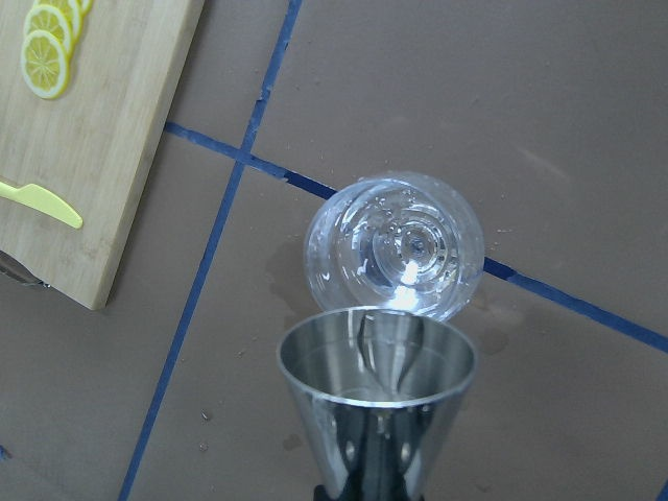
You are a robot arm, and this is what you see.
Q: Assess if the surface at 344,42 is at a larger distance from the camera than the surface at 73,116. Yes or no?
A: no
Q: If I'm looking through this camera, how far away is the surface at 174,306 in mm? Roughly is fine.
A: Relative to the camera, the surface at 174,306 sits at a depth of 452 mm.
Q: Tell me the distance between the camera and the surface at 5,249. (in mm) Roughly is fine.
A: The surface at 5,249 sits 487 mm from the camera.
Q: I need the depth offset of the surface at 22,358 relative to the surface at 550,378, please. (in mm) Roughly is fine.
A: Measured from the camera, the surface at 22,358 sits behind the surface at 550,378 by 156 mm.
Q: How far does the surface at 356,61 lie from the point of view of this shot in mm? Roughly is fine.
A: The surface at 356,61 is at a depth of 385 mm.
